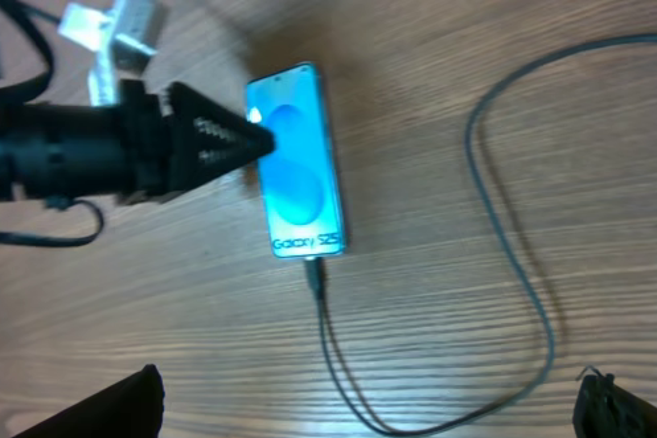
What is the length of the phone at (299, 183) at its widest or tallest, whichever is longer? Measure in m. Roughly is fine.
Approx. 0.14 metres.
